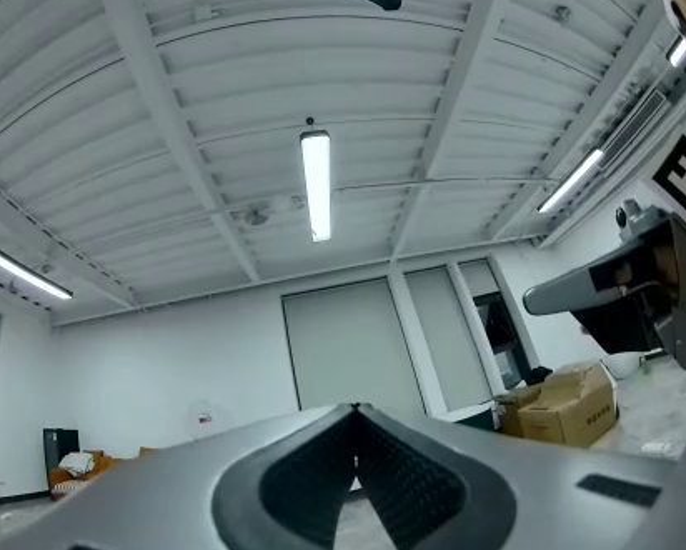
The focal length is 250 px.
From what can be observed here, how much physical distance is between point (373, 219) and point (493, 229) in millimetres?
2041

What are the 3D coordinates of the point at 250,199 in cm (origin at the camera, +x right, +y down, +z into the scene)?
(-83.2, -68.5, 215.1)

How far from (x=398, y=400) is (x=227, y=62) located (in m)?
3.61

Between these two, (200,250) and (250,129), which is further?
(200,250)

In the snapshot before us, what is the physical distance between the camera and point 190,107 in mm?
1295

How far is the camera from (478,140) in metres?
2.03

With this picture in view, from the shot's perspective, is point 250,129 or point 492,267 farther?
point 492,267

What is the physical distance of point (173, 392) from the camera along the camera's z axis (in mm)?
2668

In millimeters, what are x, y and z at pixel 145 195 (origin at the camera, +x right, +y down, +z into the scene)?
(-1650, -670, 1757)

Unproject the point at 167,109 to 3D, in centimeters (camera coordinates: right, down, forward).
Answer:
(-99.8, -94.6, 111.8)

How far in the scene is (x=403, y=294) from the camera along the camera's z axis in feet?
11.29

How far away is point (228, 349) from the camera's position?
2987mm

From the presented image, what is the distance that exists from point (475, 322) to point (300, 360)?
247.3cm

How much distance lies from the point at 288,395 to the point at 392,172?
107.40 inches

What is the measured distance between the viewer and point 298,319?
3.31 metres

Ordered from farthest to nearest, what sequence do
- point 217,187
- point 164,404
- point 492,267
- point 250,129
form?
point 492,267
point 164,404
point 217,187
point 250,129

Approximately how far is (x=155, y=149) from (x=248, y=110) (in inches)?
28.82

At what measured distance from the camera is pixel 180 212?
204.4cm

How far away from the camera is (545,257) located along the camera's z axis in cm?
378.4

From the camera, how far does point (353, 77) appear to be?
1.39 m

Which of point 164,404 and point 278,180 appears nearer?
point 278,180

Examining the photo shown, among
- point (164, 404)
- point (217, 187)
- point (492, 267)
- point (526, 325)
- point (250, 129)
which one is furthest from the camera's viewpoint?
point (492, 267)

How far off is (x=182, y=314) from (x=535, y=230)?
223.52 inches
